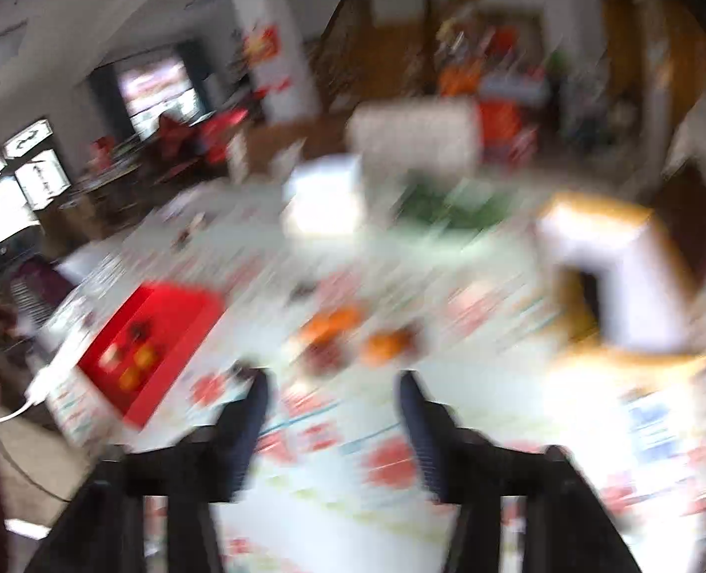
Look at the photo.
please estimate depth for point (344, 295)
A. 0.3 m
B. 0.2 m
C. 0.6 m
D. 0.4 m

D

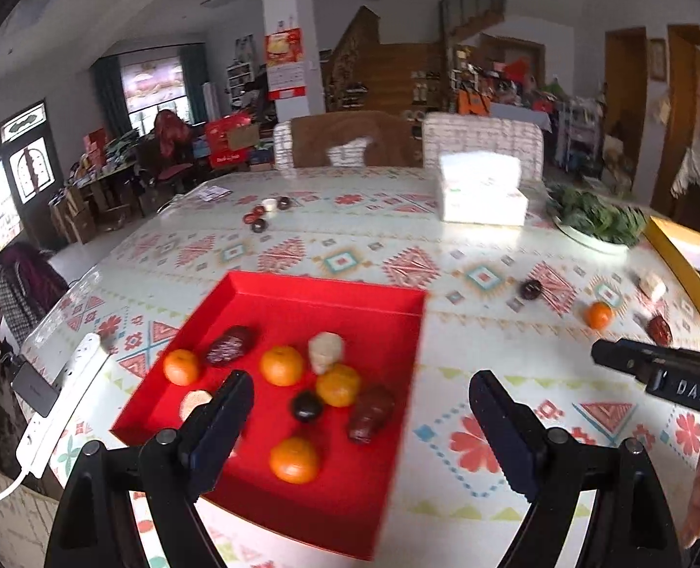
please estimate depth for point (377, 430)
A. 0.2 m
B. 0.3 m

A

